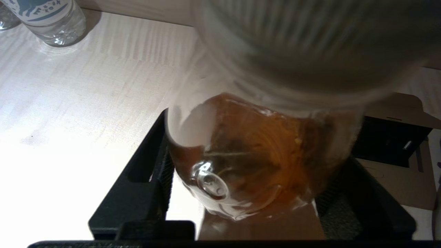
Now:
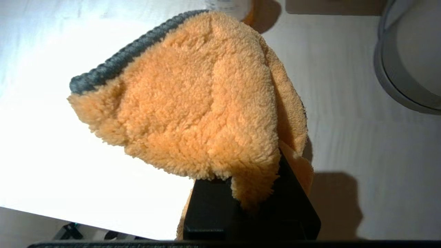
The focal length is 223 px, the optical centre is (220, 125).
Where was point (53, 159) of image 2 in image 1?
out of view
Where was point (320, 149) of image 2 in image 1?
out of view
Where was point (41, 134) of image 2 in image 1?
out of view
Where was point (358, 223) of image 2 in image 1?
out of view
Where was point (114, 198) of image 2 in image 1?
out of view
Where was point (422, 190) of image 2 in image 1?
out of view
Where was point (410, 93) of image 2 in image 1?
out of view
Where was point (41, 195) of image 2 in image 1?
out of view
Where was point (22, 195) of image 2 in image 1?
out of view
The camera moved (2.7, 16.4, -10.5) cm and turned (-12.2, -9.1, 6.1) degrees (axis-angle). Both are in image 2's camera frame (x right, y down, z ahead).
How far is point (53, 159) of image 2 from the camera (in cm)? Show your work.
In image 1: out of view, so can't triangulate
Depth ~ 35.4 cm
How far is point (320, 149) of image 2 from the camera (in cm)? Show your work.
In image 1: out of view, so can't triangulate
Depth ~ 29.5 cm
